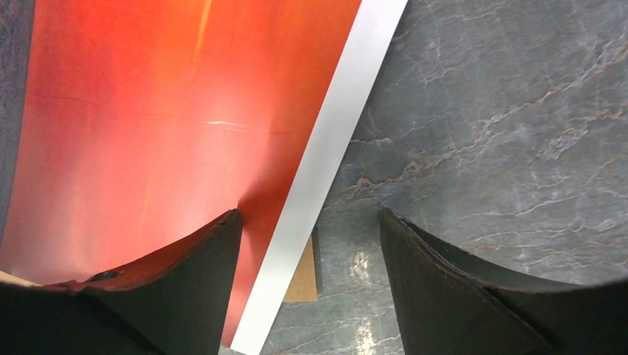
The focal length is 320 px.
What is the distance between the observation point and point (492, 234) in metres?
0.150

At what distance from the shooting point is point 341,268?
162 millimetres

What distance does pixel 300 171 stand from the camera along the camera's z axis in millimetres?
147

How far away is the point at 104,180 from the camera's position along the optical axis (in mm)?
157

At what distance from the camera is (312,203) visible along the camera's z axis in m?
0.151

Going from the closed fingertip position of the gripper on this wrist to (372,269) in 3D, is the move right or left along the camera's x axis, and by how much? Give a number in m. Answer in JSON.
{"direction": "right", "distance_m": 0.031}

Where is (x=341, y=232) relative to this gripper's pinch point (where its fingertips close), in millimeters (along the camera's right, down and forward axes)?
(15, 9, 7)

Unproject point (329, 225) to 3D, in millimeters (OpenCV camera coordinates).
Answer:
(8, 23, 157)

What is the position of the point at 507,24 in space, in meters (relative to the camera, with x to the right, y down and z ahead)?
(0.078, -0.062, 0.127)

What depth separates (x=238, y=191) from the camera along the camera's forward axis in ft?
0.500

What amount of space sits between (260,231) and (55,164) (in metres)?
0.108

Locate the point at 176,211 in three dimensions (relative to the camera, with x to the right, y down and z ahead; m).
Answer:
(-0.067, 0.016, 0.158)

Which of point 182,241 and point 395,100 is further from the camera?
point 395,100

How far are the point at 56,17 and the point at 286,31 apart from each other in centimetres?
10.2

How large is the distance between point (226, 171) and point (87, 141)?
0.228 feet

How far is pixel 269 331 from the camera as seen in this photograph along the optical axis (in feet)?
0.576

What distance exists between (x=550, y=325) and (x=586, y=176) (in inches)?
5.03

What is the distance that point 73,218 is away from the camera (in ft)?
0.540

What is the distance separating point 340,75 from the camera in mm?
136

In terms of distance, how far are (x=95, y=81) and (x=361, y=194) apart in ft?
0.436

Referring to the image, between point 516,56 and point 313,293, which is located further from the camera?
point 313,293

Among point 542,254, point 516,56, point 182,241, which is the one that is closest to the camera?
point 182,241

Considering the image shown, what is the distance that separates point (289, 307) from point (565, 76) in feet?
0.544

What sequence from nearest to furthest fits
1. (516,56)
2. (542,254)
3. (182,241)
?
(182,241), (516,56), (542,254)

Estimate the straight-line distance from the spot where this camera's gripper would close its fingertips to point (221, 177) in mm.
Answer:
45

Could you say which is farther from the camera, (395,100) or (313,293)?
(313,293)

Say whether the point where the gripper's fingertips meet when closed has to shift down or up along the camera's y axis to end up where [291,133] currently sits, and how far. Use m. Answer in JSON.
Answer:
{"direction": "up", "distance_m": 0.037}
